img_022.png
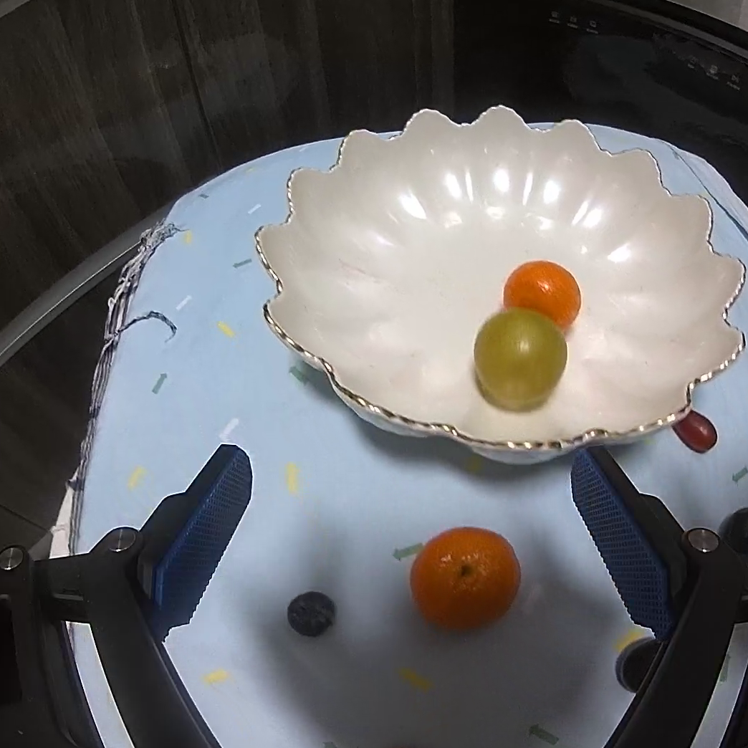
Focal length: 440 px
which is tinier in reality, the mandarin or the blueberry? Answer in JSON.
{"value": "blueberry"}

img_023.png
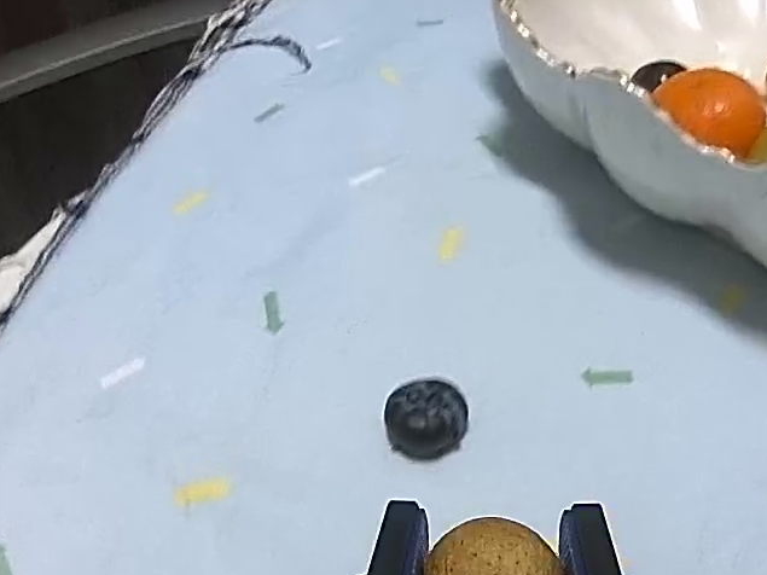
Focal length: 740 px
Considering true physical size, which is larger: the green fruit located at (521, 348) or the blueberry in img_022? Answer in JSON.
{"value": "green fruit"}

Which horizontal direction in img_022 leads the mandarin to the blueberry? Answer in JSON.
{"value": "left"}

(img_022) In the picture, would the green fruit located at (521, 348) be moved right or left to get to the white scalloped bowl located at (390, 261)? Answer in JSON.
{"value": "left"}

